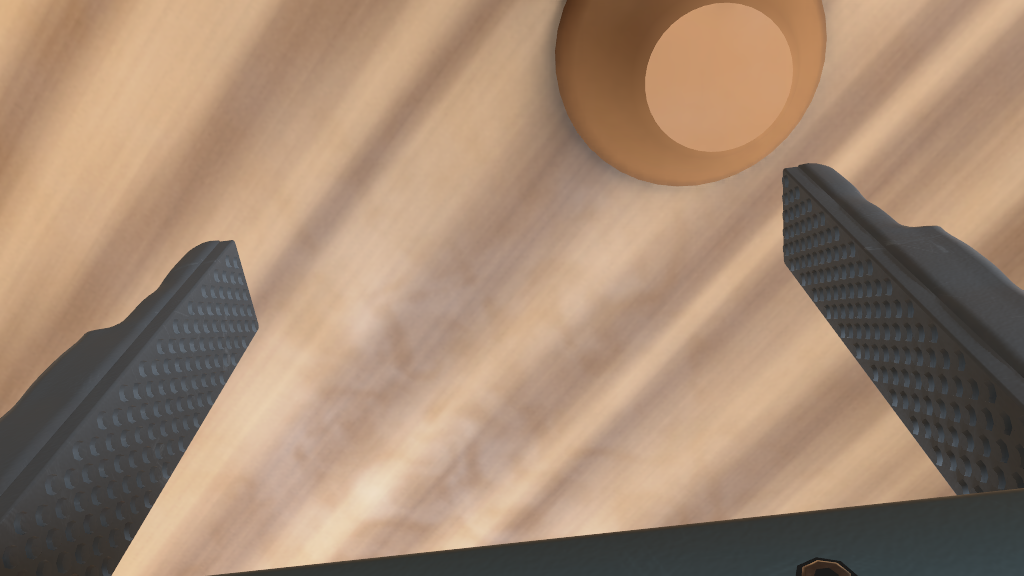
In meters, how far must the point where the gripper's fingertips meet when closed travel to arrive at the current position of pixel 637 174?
0.173

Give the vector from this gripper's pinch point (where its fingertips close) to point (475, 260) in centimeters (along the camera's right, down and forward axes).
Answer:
(-1.6, -0.4, 18.9)

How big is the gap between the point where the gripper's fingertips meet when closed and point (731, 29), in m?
0.144

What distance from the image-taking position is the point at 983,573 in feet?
0.223

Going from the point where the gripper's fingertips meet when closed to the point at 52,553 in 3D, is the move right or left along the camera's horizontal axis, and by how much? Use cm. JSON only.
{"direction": "left", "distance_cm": 6.4}

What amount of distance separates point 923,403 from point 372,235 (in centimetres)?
29.1

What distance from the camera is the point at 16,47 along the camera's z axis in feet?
1.176

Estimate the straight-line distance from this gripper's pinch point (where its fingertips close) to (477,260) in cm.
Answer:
19.0

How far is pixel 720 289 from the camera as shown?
15.87 inches

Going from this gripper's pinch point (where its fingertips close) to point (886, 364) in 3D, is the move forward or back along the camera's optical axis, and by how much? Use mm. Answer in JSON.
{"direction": "back", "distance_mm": 59}

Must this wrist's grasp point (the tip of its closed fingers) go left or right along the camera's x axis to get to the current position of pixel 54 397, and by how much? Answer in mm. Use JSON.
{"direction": "left", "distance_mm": 74}

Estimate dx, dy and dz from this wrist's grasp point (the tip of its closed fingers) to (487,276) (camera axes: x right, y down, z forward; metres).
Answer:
(-0.011, 0.004, 0.192)

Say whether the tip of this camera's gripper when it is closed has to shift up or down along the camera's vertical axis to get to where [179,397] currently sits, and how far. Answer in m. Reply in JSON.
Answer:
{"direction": "down", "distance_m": 0.030}

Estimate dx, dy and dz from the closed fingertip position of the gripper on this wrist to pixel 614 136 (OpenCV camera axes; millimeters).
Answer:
(41, -51, 138)

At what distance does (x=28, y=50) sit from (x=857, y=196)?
335 millimetres

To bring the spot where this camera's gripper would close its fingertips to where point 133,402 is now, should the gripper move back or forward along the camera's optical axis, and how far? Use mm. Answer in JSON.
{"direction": "back", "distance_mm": 58}

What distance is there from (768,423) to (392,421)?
187mm

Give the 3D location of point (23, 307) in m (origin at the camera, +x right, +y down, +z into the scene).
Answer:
(-0.228, 0.009, 0.406)

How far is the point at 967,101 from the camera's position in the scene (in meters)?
0.369

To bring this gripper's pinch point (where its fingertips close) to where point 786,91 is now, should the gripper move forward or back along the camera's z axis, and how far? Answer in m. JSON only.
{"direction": "forward", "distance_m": 0.101}
